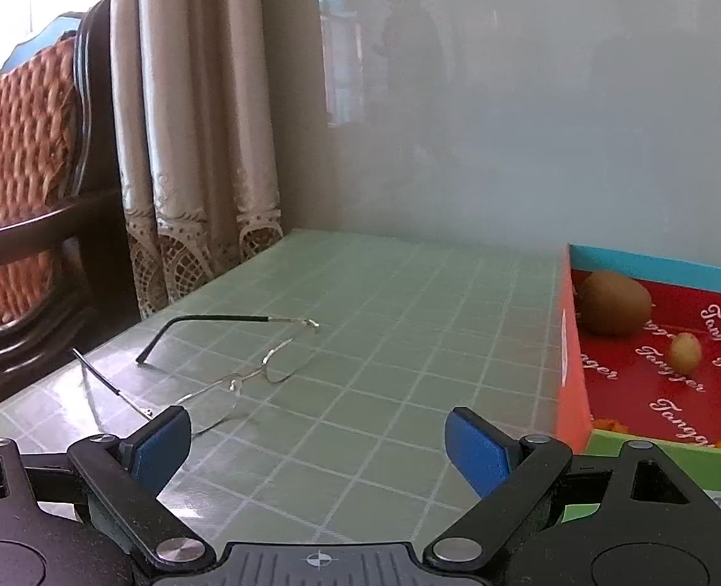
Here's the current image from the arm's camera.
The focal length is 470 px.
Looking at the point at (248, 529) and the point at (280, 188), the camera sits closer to the point at (248, 529).
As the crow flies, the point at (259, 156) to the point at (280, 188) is three inches.
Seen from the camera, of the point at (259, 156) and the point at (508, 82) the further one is the point at (259, 156).
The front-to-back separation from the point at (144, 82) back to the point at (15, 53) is nine inches.
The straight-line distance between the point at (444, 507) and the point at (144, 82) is twenty-two inches.
